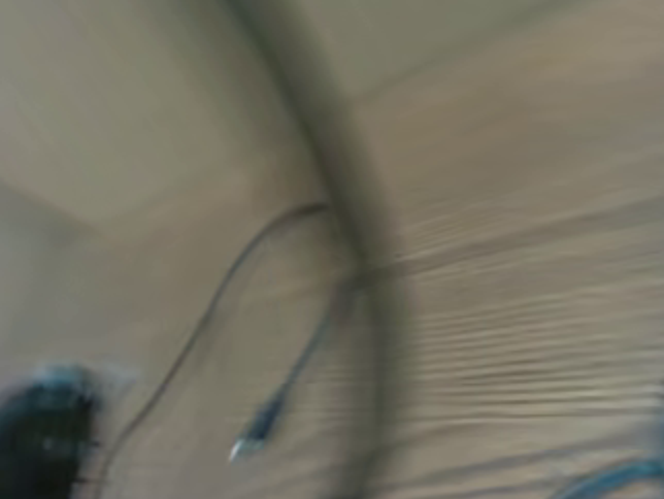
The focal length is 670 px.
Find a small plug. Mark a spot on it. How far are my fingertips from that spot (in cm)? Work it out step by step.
Where the fingertips would meet: pixel (388, 403), depth ≈ 9.5 cm
Small plug: pixel (256, 436), depth ≈ 38.9 cm
Ahead = object depth − fingertip depth = 38.9 − 9.5 = 29.4 cm
Right of the fingertips ≈ -7.8 cm
Down from the fingertips ≈ 12.7 cm
Straight-line distance = √(ahead² + right² + down²) = √(29.4² + (-7.8)² + 12.7²) = 33.0 cm
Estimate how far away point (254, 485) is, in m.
0.37
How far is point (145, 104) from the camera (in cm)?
59.6
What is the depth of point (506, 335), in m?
0.30
